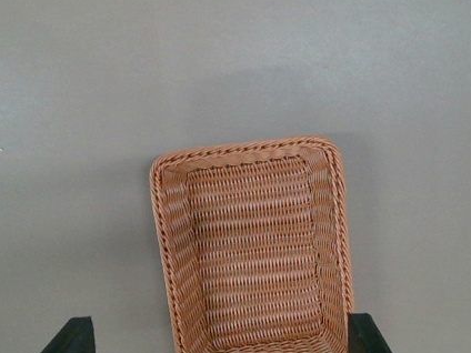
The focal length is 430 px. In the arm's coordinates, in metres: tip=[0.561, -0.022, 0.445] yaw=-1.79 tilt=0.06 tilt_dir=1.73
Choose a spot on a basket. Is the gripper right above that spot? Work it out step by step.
Basket: pixel (251, 214)
Where the gripper would land: (256, 165)
Gap right in the image ≈ -0.008 m
Gap up in the image ≈ -0.069 m
Image right, in the arm's axes = (cos(yaw), sin(yaw)) = (cos(-1.79), sin(-1.79)) = (-0.217, -0.976)
Image up, in the arm's axes = (-sin(yaw), cos(yaw)) = (0.976, -0.217)
Move = gap right × image right + gap up × image up = -0.008 × (-0.217, -0.976) + (-0.069) × (0.976, -0.217) = (-0.066, 0.023) m
Goal = tip + move = (0.561, -0.022) + (-0.066, 0.023) = (0.495, 0.001) m
Distance to move = √((-0.066)² + 0.023²) = 0.070 m
Lined up (within 0.02 m)? 0.070 ≥ 0.02, so no
